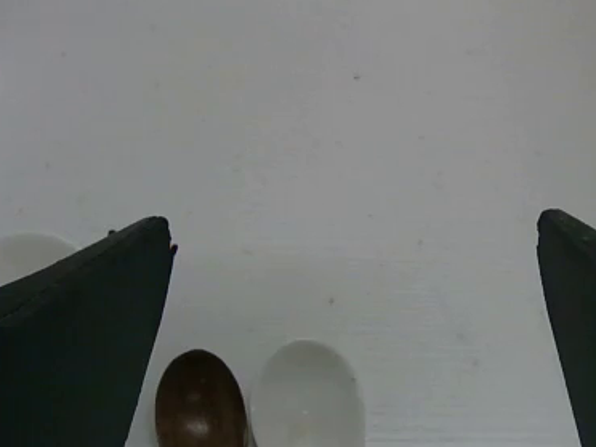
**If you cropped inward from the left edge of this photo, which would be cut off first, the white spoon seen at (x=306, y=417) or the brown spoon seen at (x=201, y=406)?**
The brown spoon

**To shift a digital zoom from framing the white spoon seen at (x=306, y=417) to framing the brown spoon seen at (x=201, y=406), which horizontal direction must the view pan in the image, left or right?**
Left

